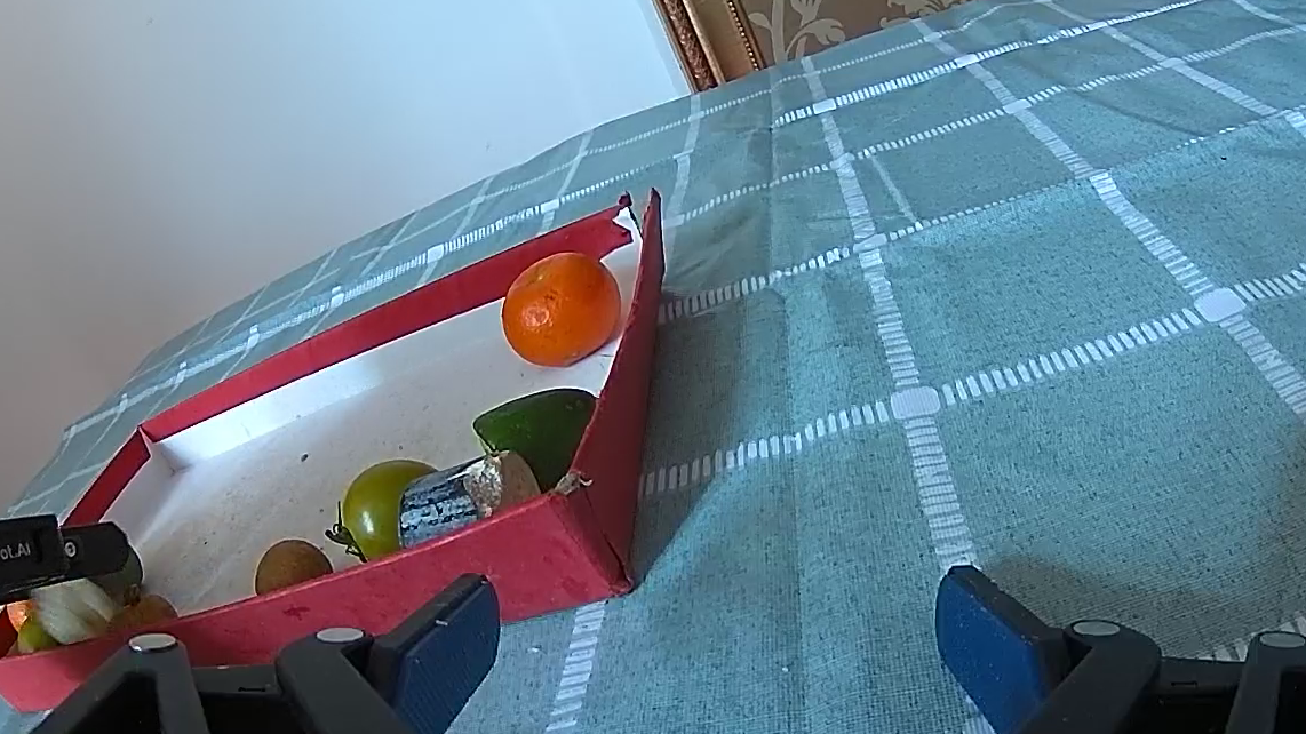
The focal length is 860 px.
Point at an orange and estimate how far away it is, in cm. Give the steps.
Location: (558, 316)
Opposite edges: (506, 338), (614, 281)
Size in the image = sqrt((614 - 506)^2 + (338 - 281)^2) = 122 px
Actual size ≈ 4.6 cm
Depth = focal length * actual size / size in the image = 860 * 4.6 / 122 = 32.4 cm
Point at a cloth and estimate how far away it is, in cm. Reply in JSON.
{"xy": [1169, 316], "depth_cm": 21.2}
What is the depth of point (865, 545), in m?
0.190
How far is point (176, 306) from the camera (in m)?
0.902
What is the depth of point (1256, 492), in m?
0.153
